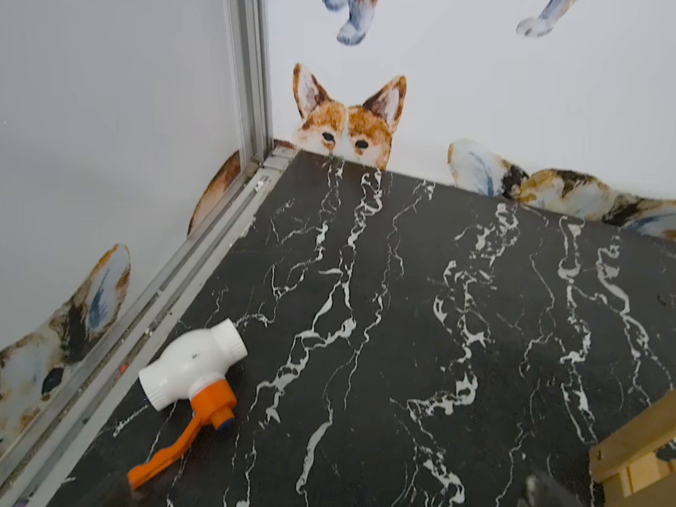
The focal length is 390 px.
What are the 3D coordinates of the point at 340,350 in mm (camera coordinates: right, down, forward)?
(2, 76, 324)

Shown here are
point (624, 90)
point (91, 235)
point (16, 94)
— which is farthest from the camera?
point (624, 90)

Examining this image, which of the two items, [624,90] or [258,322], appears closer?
[258,322]

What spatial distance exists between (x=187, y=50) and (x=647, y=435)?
460 millimetres

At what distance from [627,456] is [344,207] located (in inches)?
12.63

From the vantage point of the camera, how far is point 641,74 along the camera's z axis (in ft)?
1.299

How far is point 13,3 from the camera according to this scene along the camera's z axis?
0.228m

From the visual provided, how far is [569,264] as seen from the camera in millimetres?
413

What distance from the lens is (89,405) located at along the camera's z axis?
11.07 inches

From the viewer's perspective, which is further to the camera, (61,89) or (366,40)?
(366,40)

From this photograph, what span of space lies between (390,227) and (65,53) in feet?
1.016

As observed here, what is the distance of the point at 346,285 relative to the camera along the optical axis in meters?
0.374

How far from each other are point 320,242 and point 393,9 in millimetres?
240

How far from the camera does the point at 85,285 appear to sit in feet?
1.067

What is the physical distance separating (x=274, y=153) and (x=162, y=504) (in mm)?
414

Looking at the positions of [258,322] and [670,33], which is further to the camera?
[670,33]

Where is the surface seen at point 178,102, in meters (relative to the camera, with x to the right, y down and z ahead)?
(-0.158, -0.139, 0.391)

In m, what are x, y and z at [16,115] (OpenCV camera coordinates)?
(-0.200, -0.080, 0.243)

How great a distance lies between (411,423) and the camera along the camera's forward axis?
0.936 feet

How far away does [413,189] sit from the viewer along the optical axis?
485 mm

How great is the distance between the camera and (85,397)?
0.943 feet

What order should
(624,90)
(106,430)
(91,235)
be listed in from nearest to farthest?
(106,430) < (91,235) < (624,90)

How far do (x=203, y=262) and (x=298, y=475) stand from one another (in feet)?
0.728
